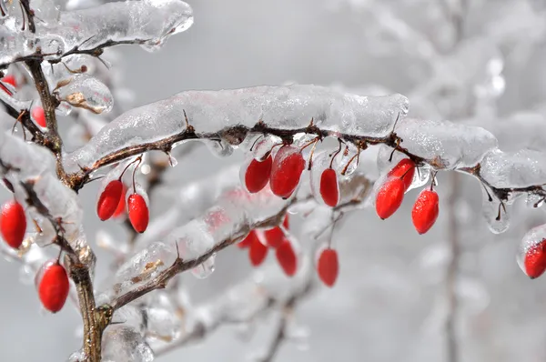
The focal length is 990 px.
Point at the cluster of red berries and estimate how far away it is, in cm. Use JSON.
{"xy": [287, 253], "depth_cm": 24.5}
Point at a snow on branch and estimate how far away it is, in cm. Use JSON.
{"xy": [239, 121], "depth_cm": 18.7}
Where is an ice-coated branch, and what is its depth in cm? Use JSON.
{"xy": [201, 244], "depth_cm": 20.7}
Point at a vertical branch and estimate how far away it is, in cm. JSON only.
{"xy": [75, 265], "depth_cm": 18.5}
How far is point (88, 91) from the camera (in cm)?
19.2
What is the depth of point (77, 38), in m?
0.19
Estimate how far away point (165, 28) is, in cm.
19.1
